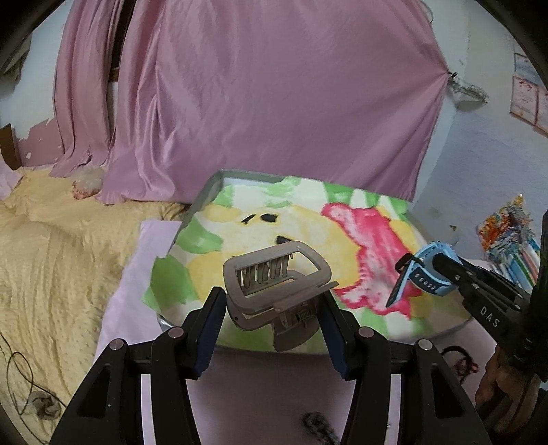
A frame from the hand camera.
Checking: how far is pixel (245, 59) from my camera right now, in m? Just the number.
0.593
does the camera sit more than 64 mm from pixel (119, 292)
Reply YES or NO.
YES
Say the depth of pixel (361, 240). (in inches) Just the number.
11.1
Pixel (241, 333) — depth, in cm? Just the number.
14.3
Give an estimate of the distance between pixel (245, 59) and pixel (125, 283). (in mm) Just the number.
855
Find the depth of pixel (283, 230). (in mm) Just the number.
259
